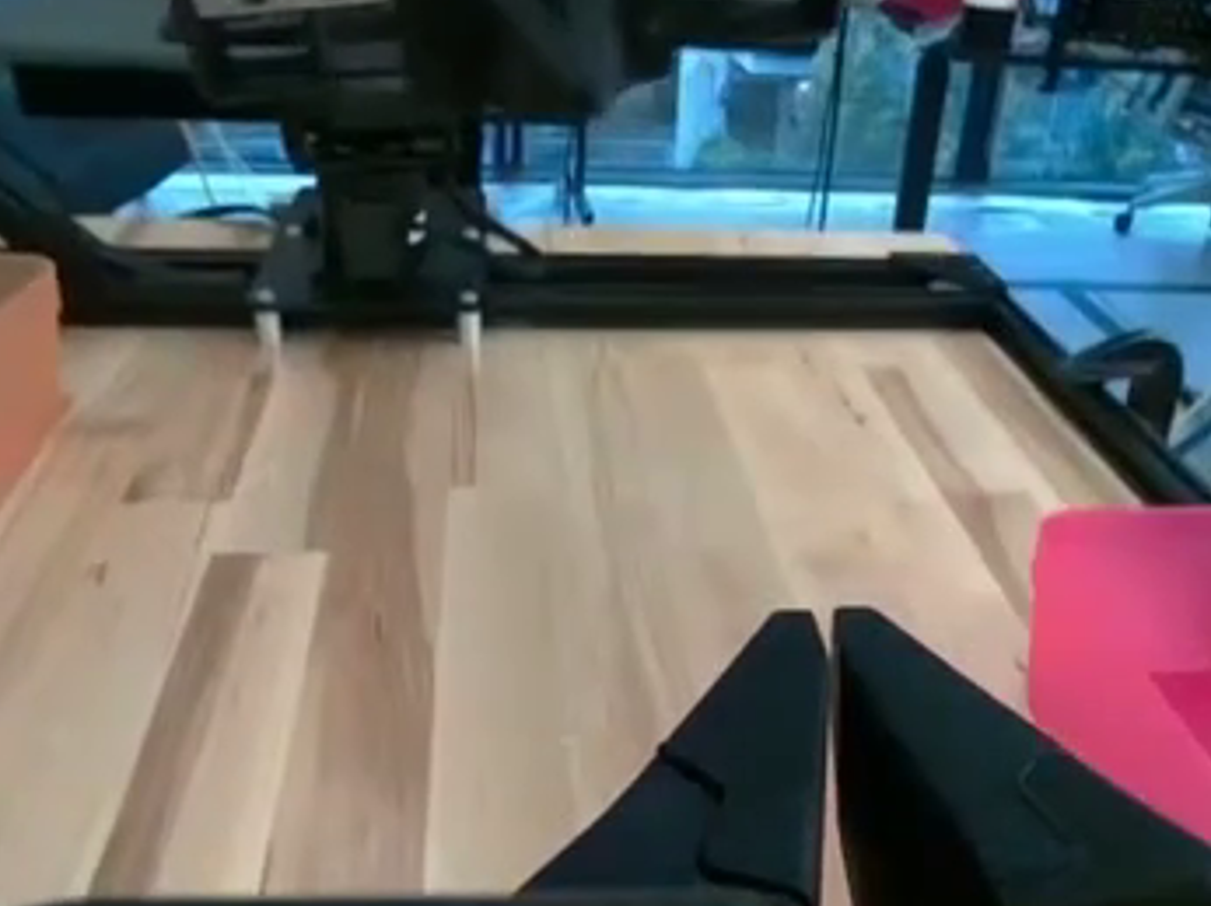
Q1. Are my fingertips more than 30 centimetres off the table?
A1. nope

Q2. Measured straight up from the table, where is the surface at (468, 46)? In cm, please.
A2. 21.0 centimetres

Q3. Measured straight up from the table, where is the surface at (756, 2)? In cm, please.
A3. 21.9 centimetres

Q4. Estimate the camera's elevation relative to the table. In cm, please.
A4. 26.9 centimetres

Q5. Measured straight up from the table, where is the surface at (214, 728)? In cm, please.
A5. 0.0 centimetres

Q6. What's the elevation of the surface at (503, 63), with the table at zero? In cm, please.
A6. 20.9 centimetres

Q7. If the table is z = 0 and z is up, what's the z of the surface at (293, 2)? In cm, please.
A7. 21.4 centimetres

